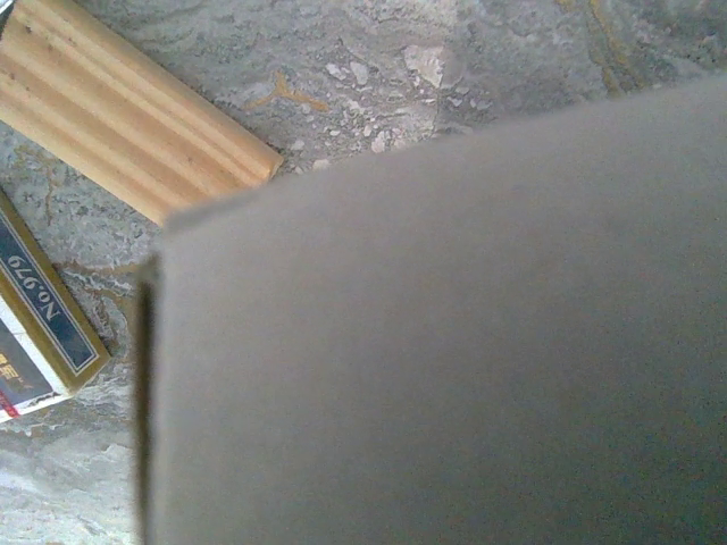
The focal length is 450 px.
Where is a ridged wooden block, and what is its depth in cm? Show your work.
Position in the image: (82, 93)
Edges: (83, 172), (160, 67)
Size in pixels = sqrt((160 - 83)^2 + (172 - 67)^2) = 130 px
Real size: about 3.0 cm
Distance = focal length * real size / size in pixels = 450 * 3.0 / 130 = 10.4 cm
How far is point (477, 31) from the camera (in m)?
0.10
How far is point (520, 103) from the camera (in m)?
0.11
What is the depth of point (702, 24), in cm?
10.2
